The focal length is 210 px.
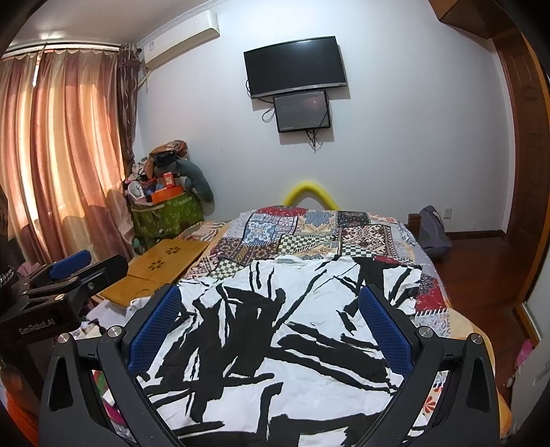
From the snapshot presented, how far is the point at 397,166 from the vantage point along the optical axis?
4.549 feet

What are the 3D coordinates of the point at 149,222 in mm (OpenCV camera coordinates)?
(-1070, -50, 1680)

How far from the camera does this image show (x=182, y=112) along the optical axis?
5.528 ft

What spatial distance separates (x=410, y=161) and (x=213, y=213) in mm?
1815

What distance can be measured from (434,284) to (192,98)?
83.02 inches

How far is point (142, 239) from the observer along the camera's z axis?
1.789 meters

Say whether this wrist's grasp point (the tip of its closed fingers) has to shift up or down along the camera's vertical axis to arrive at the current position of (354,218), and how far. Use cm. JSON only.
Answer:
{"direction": "up", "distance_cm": 7.7}

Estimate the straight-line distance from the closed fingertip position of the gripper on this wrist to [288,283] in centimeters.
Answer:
37.3

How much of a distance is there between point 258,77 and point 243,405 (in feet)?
5.859

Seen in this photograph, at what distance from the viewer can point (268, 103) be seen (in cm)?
147.3

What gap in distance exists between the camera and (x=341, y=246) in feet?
2.042

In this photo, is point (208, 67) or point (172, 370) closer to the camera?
point (172, 370)

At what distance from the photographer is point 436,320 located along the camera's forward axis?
28.7 cm

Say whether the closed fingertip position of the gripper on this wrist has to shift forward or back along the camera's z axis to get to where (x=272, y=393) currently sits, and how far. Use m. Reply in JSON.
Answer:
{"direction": "forward", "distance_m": 0.080}

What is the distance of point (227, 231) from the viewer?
0.957m

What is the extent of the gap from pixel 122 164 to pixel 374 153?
7.458 ft

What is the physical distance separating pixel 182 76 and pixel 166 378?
2.232 m

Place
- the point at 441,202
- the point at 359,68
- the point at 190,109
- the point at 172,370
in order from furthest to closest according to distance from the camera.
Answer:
the point at 190,109 > the point at 441,202 > the point at 359,68 > the point at 172,370

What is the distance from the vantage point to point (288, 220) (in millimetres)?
954

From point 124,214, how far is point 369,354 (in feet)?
6.905

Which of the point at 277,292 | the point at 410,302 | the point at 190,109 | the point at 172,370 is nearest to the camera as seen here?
the point at 172,370

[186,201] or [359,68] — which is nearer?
[359,68]

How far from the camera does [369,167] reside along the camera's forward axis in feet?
4.803

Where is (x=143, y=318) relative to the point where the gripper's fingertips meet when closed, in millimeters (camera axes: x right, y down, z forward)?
(-58, 4, -52)

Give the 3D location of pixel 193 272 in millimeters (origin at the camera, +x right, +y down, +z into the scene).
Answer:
(-265, 154, 703)

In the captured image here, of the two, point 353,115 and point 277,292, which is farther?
point 353,115

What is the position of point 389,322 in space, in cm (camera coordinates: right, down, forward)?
(5.5, 4.3, 7.9)
